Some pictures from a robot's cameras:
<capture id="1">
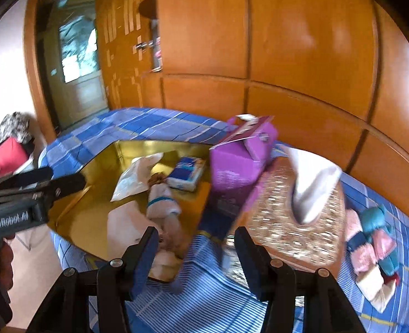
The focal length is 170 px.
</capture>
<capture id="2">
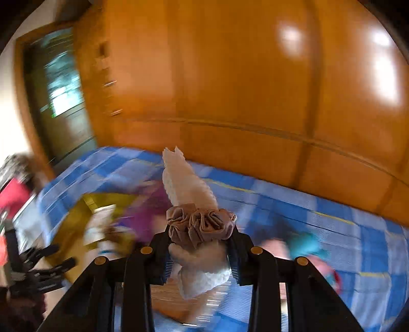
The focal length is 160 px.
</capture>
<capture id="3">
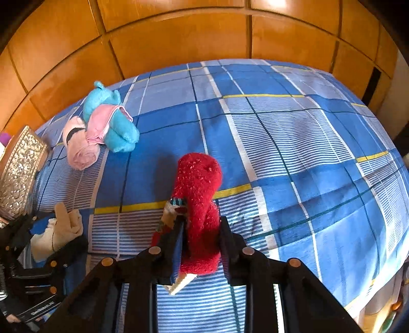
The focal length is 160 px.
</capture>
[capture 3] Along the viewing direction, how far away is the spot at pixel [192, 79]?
26.7 centimetres
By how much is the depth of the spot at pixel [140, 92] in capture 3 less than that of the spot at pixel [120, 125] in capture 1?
33.7 centimetres
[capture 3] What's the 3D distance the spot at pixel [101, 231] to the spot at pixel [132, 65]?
42.9 centimetres
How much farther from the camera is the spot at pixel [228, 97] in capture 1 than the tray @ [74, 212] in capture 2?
19.0 centimetres
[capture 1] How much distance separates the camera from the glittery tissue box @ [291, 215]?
13.9 centimetres
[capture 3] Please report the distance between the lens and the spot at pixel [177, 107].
21.8 centimetres
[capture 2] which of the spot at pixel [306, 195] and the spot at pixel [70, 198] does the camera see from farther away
The spot at pixel [70, 198]
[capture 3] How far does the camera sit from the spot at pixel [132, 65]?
32.4 centimetres
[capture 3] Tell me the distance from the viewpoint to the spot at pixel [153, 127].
20.0 centimetres
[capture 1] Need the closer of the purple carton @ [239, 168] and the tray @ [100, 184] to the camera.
The purple carton
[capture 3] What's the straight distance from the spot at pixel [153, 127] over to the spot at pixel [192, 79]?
15.0 centimetres
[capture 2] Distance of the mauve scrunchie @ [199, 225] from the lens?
8.5 centimetres
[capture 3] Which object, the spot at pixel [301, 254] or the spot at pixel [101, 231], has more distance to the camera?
The spot at pixel [101, 231]
